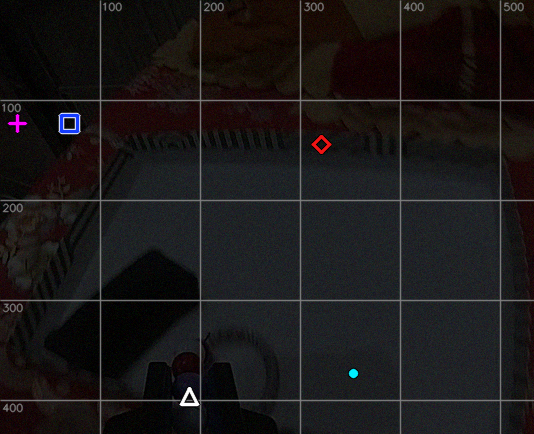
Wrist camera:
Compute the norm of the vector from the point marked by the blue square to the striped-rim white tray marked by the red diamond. 43.6 inches
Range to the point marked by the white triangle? 4.5 inches
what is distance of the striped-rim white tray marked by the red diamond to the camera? 14.3 inches
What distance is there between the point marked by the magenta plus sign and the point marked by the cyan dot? 53.1 inches
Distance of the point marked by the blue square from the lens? 49.0 inches
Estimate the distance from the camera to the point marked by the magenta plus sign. 48.9 inches
